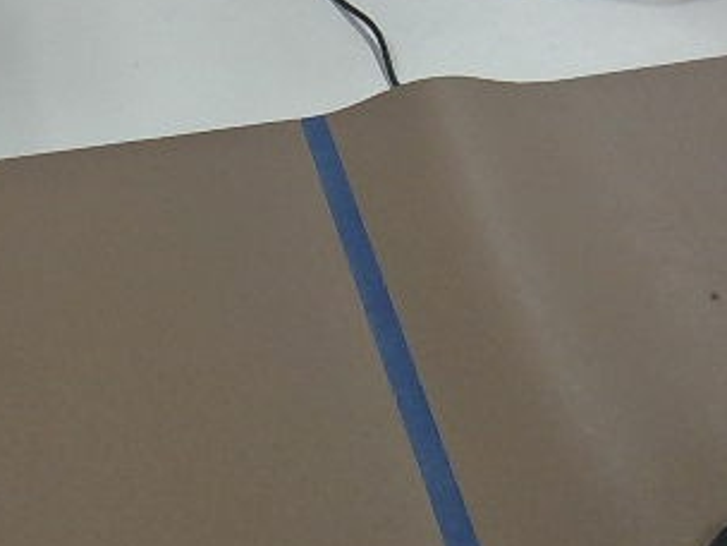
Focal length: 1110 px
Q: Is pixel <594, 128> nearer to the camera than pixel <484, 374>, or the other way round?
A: pixel <484, 374>
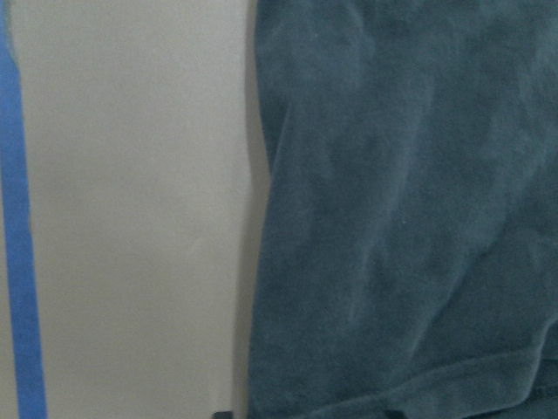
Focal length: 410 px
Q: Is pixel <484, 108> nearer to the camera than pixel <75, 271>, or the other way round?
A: pixel <75, 271>
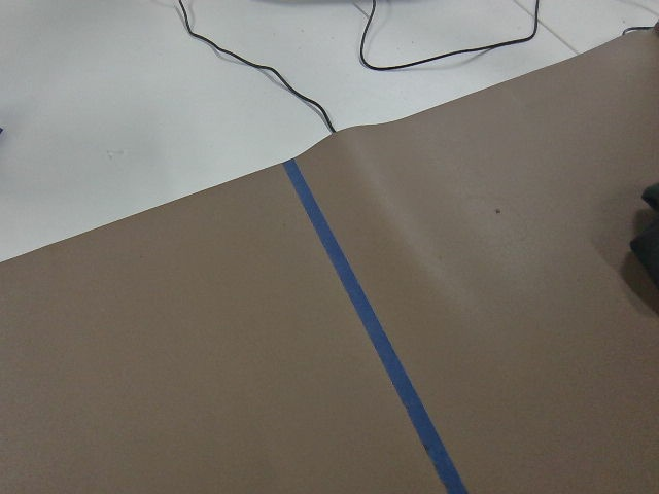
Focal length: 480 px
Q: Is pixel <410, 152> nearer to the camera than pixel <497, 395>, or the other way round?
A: pixel <497, 395>
